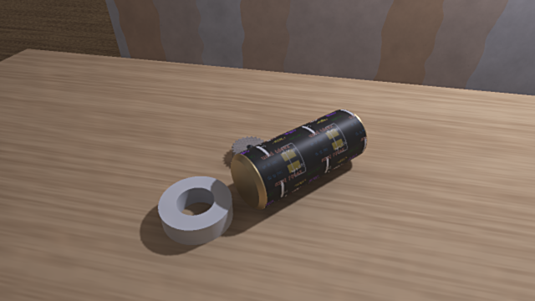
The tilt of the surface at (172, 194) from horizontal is 0 degrees.
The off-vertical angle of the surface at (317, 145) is 54 degrees.
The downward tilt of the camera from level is 38 degrees.
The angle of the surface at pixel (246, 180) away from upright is 0 degrees.
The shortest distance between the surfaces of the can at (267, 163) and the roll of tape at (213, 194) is 0.010 metres.
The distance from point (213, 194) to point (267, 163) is 0.057 metres.
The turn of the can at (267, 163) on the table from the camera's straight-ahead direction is 53 degrees.
